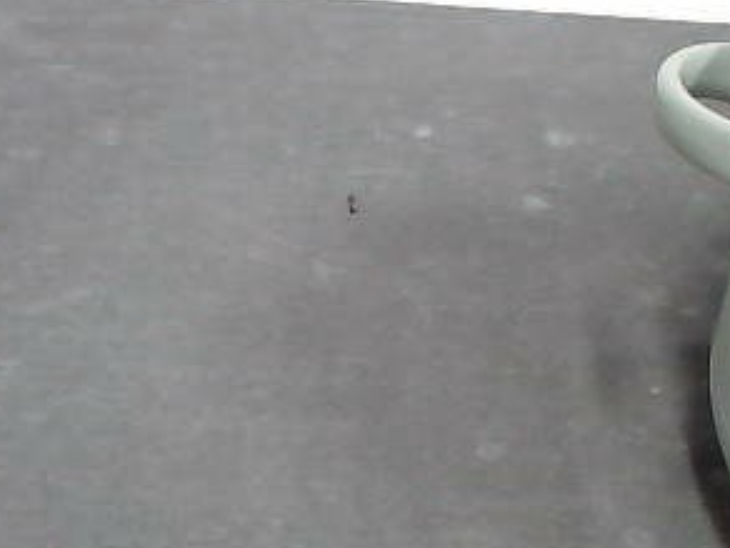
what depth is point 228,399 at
roughly 0.354m
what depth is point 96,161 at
roughly 0.501m
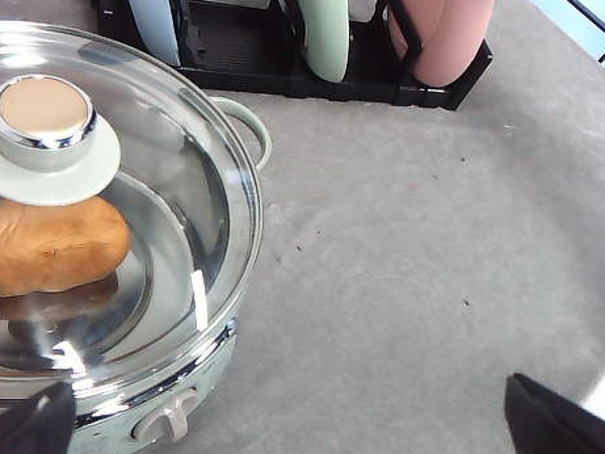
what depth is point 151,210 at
roughly 0.447m
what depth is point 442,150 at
roughly 0.675m
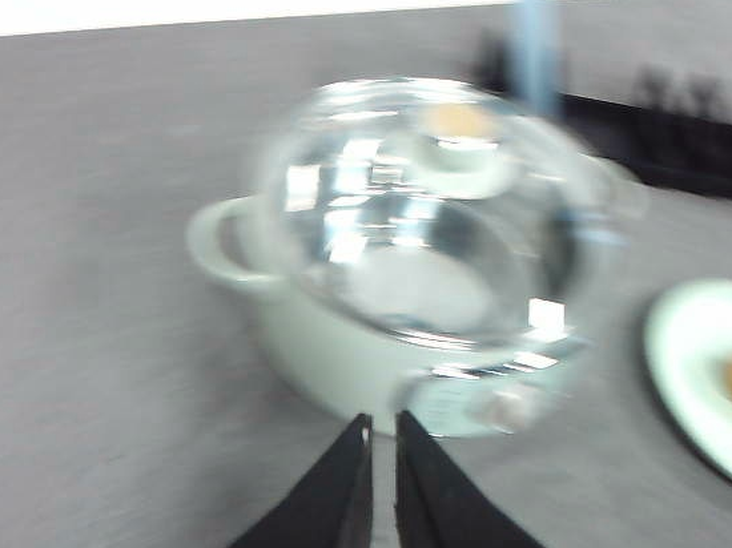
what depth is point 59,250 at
roughly 0.513m
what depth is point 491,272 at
roughly 0.498m
